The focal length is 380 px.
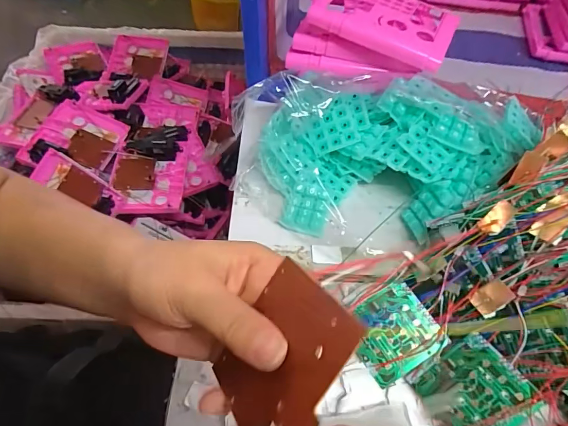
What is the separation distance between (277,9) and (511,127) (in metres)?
0.32

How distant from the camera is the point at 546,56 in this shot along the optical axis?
535mm

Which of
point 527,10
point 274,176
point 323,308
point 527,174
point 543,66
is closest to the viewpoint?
point 323,308

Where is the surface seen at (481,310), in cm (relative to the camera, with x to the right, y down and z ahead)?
(16.8, 8.3, 32.2)

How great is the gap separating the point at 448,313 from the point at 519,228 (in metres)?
0.09

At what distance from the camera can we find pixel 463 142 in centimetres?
37.9

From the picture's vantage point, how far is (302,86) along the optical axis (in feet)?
1.31

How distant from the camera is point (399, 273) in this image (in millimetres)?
352

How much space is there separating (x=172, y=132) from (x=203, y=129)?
12.0cm

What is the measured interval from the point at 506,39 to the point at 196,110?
59.6 centimetres

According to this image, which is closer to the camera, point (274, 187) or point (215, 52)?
point (274, 187)

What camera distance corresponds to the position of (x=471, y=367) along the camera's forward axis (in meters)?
0.31

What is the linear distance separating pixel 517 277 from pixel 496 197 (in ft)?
0.23

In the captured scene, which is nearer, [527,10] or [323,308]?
[323,308]

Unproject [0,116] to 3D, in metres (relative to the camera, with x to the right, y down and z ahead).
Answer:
(-0.684, -0.234, 0.918)

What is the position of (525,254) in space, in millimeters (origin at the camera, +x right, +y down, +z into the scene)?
(201, 35, 317)

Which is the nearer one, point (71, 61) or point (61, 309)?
point (61, 309)

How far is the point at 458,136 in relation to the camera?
380 mm

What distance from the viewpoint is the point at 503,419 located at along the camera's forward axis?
0.29 metres

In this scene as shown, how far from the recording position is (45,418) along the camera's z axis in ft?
1.23

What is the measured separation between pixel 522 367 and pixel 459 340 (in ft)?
0.16

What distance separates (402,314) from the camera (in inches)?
13.55

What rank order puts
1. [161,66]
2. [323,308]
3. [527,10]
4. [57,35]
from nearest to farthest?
[323,308], [527,10], [161,66], [57,35]
